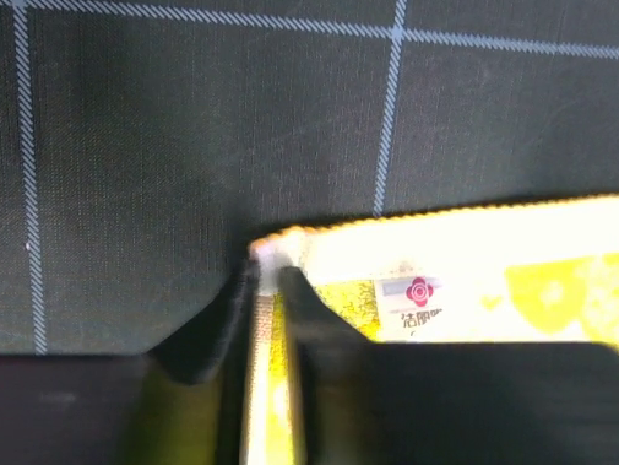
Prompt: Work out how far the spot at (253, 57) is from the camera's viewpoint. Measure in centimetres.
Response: Approximately 13 cm.

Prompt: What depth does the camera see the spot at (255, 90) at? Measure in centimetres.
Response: Approximately 14 cm.

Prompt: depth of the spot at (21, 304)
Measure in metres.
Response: Approximately 0.14 m.

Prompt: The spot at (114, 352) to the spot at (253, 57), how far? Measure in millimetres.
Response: Approximately 101 mm.

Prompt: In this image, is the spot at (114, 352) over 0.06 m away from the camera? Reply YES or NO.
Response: YES.

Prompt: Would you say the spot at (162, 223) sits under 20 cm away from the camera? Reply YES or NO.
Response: YES.

